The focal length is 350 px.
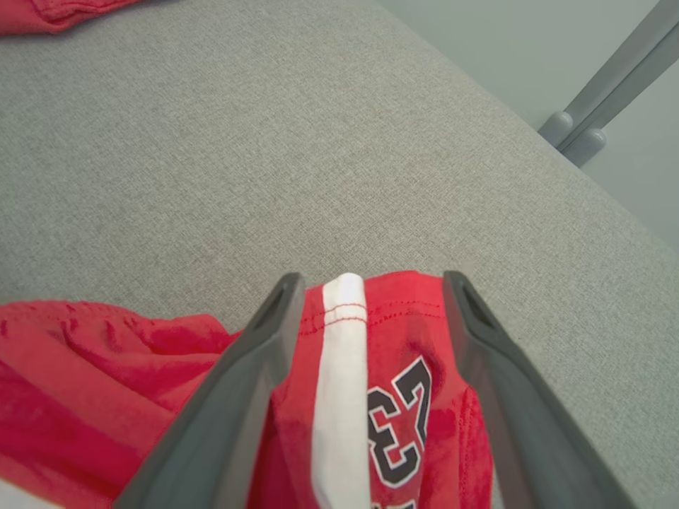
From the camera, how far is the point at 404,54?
1.054 feet

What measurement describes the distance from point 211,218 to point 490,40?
566 millimetres

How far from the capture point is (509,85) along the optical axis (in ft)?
1.856

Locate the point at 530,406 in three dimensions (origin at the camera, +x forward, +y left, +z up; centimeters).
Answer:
(6.1, -3.5, -2.8)

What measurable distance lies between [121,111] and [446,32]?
56.6 centimetres

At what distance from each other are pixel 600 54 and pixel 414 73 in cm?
34.3

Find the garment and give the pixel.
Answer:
(395,396)

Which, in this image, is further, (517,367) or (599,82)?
(599,82)

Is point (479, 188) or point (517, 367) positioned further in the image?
point (479, 188)

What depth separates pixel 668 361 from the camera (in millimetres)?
229

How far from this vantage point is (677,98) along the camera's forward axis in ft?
1.373

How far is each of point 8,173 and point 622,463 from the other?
412 mm

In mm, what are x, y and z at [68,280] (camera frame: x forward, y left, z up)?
(197, 148, -14)

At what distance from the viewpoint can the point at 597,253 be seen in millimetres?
258

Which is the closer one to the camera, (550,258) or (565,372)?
(565,372)

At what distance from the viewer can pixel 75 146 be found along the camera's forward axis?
22.6cm

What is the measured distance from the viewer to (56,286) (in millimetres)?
195

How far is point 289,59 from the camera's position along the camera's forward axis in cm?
28.2
